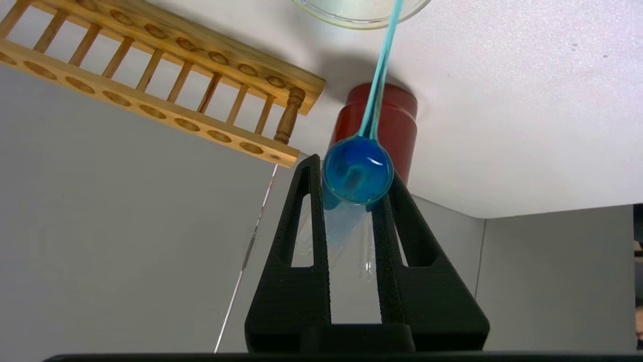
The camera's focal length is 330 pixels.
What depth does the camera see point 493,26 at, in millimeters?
208 mm
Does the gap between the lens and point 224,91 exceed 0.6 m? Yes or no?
no
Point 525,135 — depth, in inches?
12.3 in
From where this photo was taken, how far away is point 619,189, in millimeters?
360 mm
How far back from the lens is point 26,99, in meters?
0.421 m
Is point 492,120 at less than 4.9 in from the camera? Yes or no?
no
